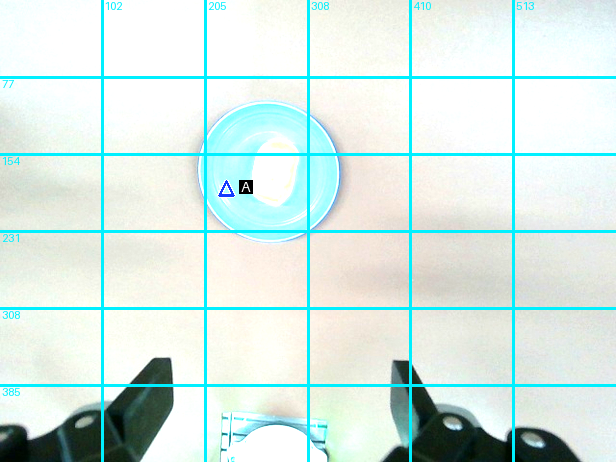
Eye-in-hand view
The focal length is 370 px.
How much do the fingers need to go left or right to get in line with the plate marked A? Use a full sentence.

The side-to-side move that centers the gripper on the plate marked A is 10.9 cm to the left.

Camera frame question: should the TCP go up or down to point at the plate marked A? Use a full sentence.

In the wrist camera frame, the gripper points at the plate marked A by going up.

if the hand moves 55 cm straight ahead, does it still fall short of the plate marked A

no

